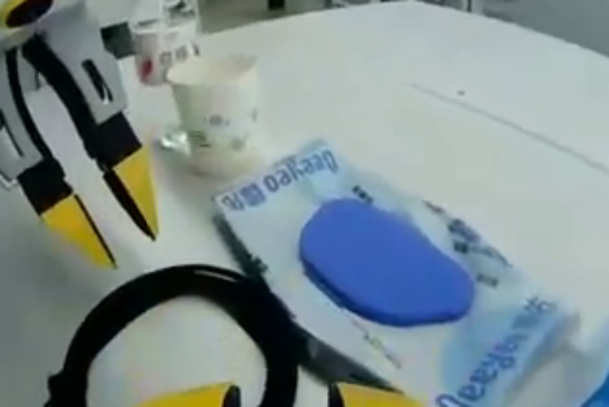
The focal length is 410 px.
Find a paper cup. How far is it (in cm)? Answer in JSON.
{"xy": [214, 91], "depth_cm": 31.6}
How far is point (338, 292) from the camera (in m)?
0.232
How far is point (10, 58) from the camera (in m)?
0.160
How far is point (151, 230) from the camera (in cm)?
22.6
